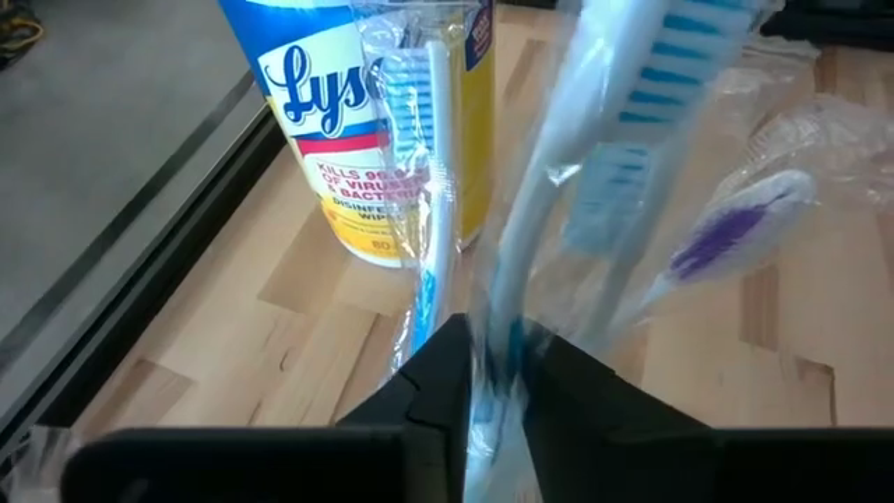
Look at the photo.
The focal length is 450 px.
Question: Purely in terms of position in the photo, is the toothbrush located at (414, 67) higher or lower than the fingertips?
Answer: Higher.

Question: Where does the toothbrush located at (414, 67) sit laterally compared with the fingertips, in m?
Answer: 0.022 m to the left.

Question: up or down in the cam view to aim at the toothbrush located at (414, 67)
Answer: Up.

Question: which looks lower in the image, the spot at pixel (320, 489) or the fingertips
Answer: The spot at pixel (320, 489).

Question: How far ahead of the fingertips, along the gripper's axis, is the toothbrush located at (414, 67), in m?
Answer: 0.058 m.

